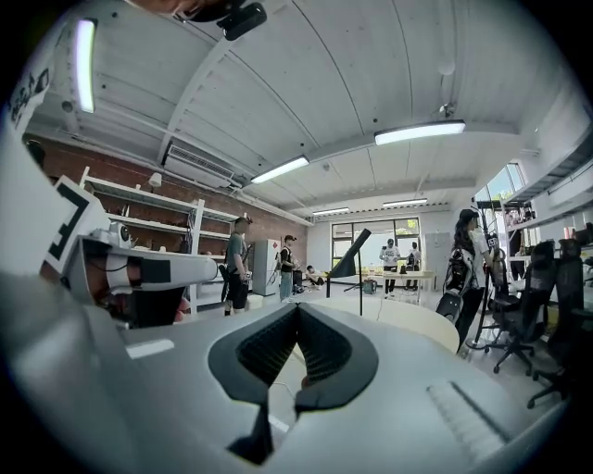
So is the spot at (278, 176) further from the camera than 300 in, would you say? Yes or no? no
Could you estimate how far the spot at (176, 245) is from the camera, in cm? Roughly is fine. 202 cm
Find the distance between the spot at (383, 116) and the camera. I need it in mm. 1171 mm
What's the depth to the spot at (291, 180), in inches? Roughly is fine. 114 in
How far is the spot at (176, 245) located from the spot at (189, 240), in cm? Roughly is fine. 40 cm
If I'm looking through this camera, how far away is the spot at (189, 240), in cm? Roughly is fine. 195 cm
